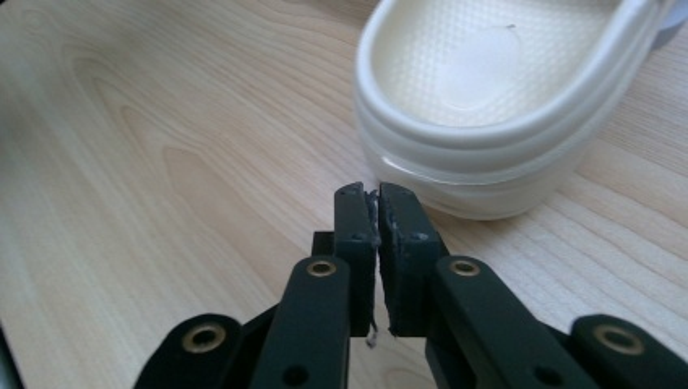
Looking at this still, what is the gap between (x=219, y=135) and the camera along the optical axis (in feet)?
0.672

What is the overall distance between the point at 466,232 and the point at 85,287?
195mm

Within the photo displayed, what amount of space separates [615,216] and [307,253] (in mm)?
126

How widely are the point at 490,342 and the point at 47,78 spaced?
0.359 meters

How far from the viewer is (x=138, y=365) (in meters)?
0.160

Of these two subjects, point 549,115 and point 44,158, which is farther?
point 44,158

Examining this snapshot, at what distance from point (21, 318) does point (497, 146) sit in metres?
0.247

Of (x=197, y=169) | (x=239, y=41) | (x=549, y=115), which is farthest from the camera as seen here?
(x=239, y=41)

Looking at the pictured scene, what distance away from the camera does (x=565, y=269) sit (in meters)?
0.132

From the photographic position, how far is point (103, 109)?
0.243m

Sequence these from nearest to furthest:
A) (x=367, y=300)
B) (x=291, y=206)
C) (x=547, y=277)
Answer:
(x=367, y=300) → (x=547, y=277) → (x=291, y=206)

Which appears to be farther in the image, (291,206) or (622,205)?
(291,206)

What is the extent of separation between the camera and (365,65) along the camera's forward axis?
115 millimetres

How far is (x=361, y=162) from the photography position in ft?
0.569

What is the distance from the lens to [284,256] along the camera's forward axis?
0.536ft

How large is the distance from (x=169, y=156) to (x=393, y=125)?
15.3 centimetres

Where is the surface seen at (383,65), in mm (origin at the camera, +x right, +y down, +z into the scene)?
(14, -44, 122)

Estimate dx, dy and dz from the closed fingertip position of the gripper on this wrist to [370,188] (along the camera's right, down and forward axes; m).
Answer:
(0.004, -0.009, 0.054)

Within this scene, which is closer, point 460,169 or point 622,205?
point 460,169

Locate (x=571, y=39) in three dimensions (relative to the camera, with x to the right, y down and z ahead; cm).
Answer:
(7.9, -5.4, 12.1)

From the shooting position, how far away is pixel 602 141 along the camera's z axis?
0.148 meters

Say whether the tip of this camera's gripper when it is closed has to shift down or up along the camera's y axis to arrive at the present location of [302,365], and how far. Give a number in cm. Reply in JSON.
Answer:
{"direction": "down", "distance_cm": 1.7}

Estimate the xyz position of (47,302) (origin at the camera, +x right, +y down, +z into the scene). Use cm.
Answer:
(-15.9, 5.8, 18.8)

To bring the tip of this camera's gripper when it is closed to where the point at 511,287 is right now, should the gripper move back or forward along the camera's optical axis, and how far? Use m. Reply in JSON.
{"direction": "forward", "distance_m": 0.022}

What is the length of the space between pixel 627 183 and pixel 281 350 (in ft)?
0.499

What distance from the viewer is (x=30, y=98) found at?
27.2 centimetres

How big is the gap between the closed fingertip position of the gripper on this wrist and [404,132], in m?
0.028
